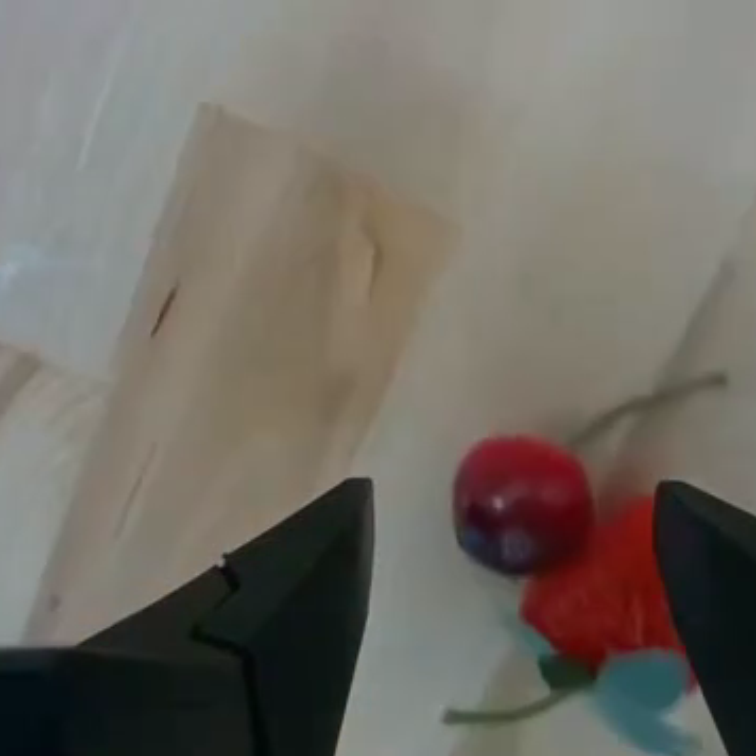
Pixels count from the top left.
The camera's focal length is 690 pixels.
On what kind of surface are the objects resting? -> A pale wooden surface.
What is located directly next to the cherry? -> A bright red object resembling a strawberry, with green and bluish leaf-like parts, is next to the cherry.
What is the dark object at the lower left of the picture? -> It appears to be one of the black fingers of the gripper.
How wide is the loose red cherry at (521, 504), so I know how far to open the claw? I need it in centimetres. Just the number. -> 2.4
